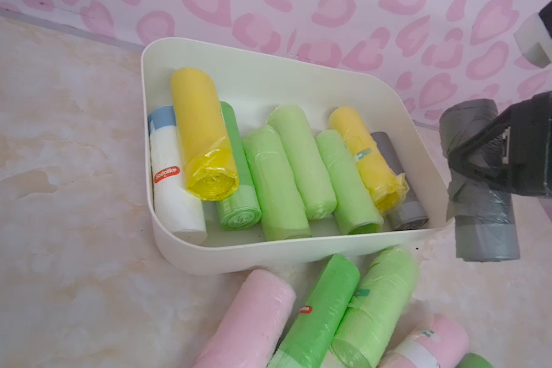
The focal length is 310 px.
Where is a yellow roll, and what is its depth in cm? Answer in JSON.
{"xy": [211, 170], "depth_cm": 27.9}
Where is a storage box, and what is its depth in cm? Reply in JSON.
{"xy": [260, 81], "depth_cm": 42.7}
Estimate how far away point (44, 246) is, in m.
0.274
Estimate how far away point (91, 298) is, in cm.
26.8
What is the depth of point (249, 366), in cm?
24.6
